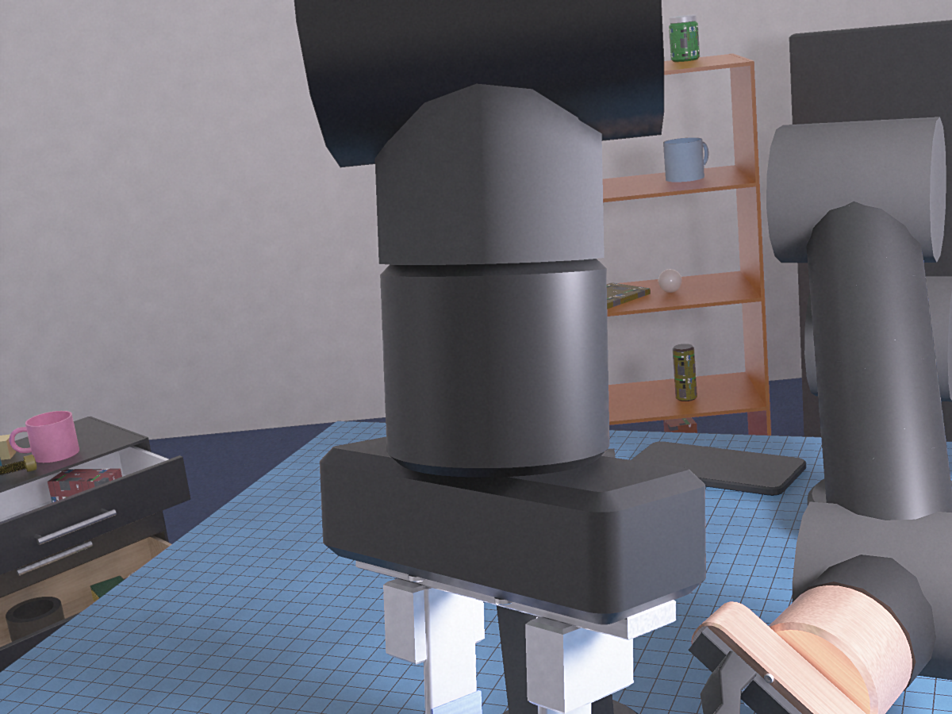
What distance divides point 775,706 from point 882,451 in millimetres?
187

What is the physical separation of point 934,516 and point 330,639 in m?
0.465

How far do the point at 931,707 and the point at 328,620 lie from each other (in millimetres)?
452

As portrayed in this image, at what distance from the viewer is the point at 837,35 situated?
2.948 meters

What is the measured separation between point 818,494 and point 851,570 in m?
0.355

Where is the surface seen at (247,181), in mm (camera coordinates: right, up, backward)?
(-699, 538, -3877)

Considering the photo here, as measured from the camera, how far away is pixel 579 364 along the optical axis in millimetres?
329

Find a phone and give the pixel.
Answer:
(728, 466)

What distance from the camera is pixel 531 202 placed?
318mm

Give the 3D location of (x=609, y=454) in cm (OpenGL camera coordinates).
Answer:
(7.4, -5.4, -70.0)

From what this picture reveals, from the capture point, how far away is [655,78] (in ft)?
1.026

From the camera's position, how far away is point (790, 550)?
1.031 m

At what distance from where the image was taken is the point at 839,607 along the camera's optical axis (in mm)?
662

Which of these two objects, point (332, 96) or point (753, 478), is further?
point (753, 478)

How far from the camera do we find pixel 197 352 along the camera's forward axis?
4.041m

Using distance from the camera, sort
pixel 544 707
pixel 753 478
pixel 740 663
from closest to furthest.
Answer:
pixel 544 707 < pixel 740 663 < pixel 753 478

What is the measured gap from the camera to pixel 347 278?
395.8cm

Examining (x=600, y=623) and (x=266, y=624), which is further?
(x=266, y=624)
